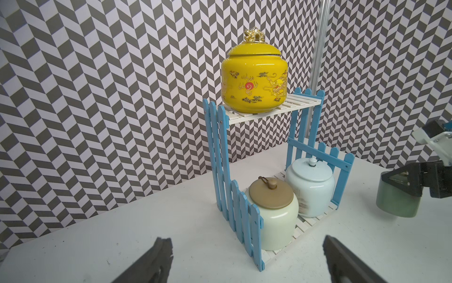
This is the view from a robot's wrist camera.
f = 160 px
Query: Wider than 5 centimeters? I mean the yellow canister.
Result: yes
Query: What's your best estimate of how long the lid at (270,192) is in cm?
Result: 9.6 centimeters
Query: What's the 3D distance the yellow canister at (255,68) to the blue side fence at (242,219) in cm?
Result: 26.1 centimeters
Query: Tell me how far into the scene the lid at (270,192) sits, measured from the camera. [cm]
Result: 35.3 centimeters
Query: For my lab report, what is the width of the lid at (270,192) in cm?
Result: 6.7 centimeters
